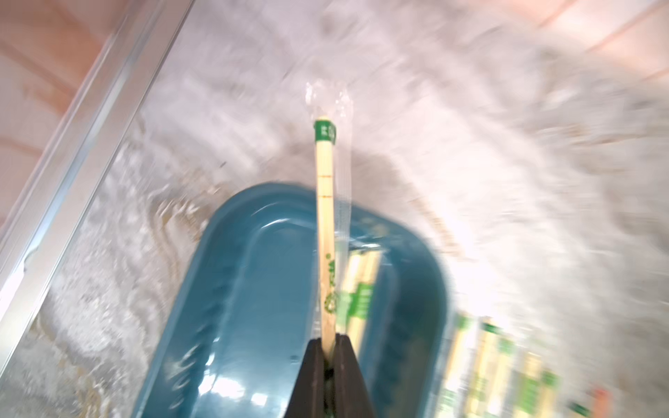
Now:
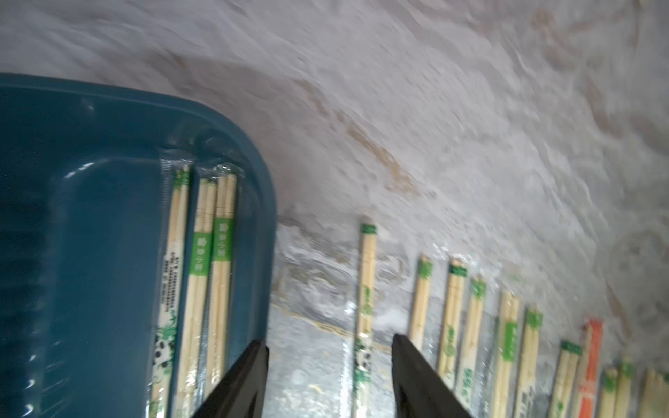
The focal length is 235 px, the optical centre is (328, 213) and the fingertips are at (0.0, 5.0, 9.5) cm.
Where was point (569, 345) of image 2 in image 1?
[578, 407]
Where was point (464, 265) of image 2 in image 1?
[495, 324]
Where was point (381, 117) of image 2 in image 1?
[439, 193]
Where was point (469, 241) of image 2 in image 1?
[501, 304]
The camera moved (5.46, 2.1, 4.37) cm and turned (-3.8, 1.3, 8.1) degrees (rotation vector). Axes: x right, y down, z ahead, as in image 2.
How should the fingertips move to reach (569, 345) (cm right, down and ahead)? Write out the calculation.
Match in image 1: (578, 407)
Lens distortion: small, but non-square pixels can throw off triangulation
Depth ~ 18.0 cm
Right of the camera ~ 18.6 cm
Down from the camera ~ 9.5 cm
From the fingertips = (right, down, depth) - fingertips = (18.6, 9.5, 18.0) - (0.0, 5.0, 9.5) = (18.6, 4.5, 8.5) cm
Would the fingertips close on that exact spot? no
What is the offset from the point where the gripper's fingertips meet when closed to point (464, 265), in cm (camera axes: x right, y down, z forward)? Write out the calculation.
Match in image 1: (495, 324)
Lens distortion: small
With the camera's turn undone = (495, 324) rotated by (3.8, -1.3, -8.1) degrees = (495, 281)
Disparity in x = 495 - 464 = 31 px
Pixels from centre = 495 - 328 = 167 px
Depth = (focal length * move right - pixels from centre * move ahead) / disparity = (235 * 5.46 - 167 * 4.37) / 31 = (1283.1 - 729.79) / 31 = 553.31 / 31 = 17.8 cm
Right of the camera ~ 10.4 cm
Down from the camera ~ 3.7 cm
From the fingertips = (right, down, depth) - fingertips = (10.4, 3.7, 17.8) - (0.0, 5.0, 9.5) = (10.4, -1.3, 8.3) cm
Would the fingertips close on that exact spot? no
